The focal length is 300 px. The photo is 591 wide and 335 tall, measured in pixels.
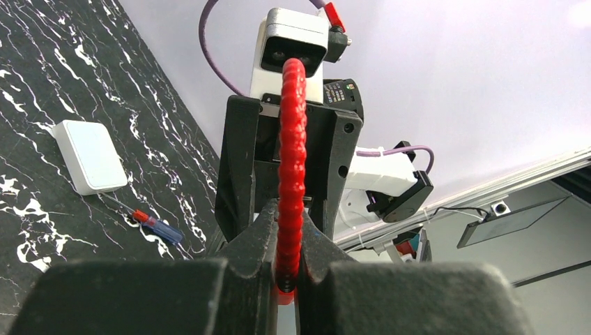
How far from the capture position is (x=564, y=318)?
2.34 meters

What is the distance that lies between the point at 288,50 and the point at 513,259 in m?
3.40

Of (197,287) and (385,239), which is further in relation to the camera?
(385,239)

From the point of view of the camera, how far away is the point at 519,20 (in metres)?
0.69

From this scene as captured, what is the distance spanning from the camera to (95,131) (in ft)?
1.45

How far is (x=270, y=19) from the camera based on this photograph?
0.20m

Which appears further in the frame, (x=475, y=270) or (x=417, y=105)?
(x=417, y=105)

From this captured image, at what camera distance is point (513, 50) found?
0.72 m

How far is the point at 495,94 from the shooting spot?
0.76 meters

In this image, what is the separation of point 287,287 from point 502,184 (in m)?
0.94

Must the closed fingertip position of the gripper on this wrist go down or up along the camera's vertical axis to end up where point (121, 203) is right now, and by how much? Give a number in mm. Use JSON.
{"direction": "down", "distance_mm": 32}

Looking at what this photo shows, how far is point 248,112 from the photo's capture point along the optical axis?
20.6 cm

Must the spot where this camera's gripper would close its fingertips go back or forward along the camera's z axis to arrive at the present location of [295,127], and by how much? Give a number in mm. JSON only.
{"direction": "back", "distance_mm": 75}

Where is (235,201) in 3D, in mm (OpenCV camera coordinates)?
(-39, 22, 216)

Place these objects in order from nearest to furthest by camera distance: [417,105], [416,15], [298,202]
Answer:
1. [298,202]
2. [416,15]
3. [417,105]

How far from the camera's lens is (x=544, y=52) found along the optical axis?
715 mm

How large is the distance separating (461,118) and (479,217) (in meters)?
0.26

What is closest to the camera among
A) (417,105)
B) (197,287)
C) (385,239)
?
(197,287)

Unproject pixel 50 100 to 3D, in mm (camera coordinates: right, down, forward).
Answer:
(-338, -98, 419)

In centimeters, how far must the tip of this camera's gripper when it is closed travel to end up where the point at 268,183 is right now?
9.1

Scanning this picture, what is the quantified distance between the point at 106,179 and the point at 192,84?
44.3 cm

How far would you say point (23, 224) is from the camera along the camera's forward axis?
0.33 metres

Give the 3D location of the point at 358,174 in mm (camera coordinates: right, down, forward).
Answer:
(95, 5, 418)

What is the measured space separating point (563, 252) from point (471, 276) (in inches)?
143.63

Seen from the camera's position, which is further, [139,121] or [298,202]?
[139,121]

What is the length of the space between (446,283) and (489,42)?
2.899ft

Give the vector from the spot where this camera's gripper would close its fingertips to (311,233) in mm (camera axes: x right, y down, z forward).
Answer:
(9, 3, -51)
